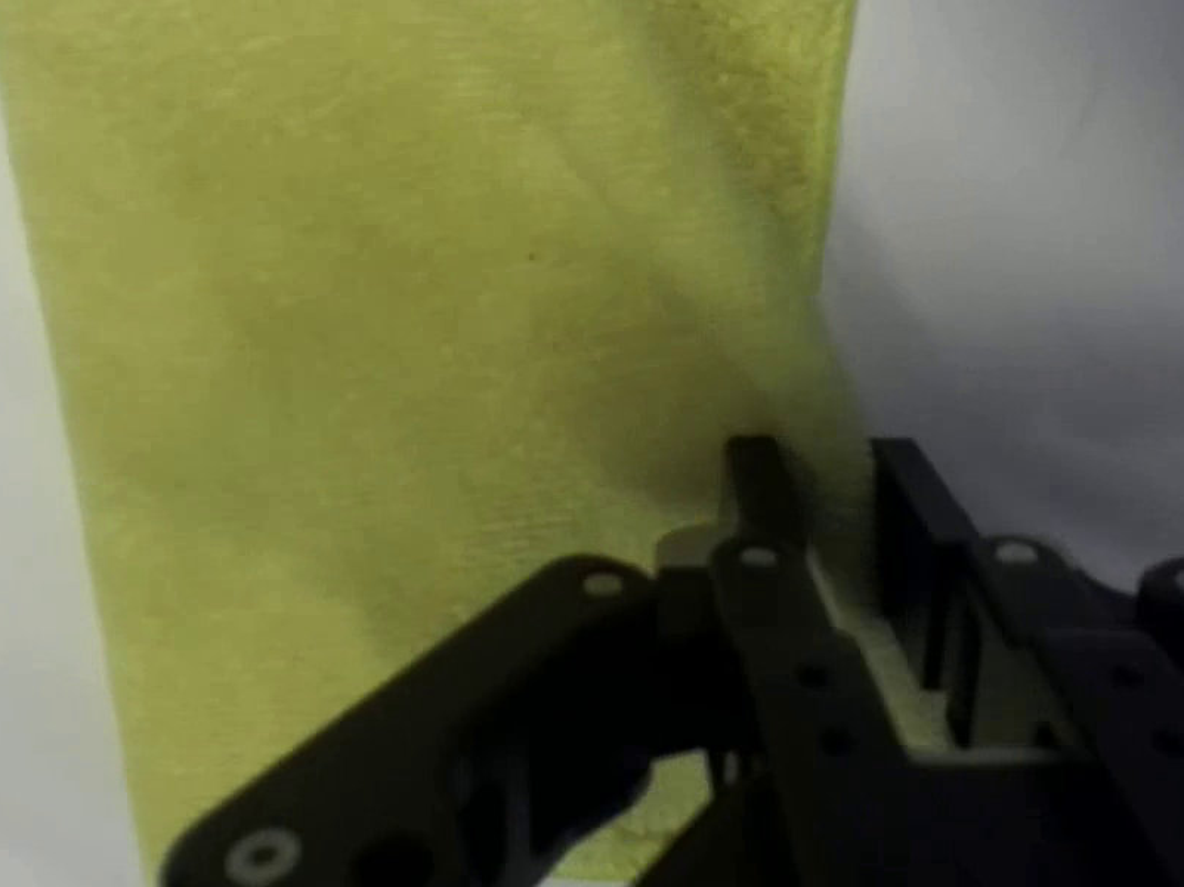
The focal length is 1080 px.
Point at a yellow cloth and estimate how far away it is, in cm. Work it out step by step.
Location: (417, 61)
Edges: (53, 342), (824, 342)
Apparent size = 824 - 53 = 771 px
Physical size ≈ 12.3 cm
Distance from the camera = focal length * physical size / apparent size = 1080 * 12.3 / 771 = 17.2 cm
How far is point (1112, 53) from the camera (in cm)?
16.6
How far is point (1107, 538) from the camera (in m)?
0.188
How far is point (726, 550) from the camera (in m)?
0.129
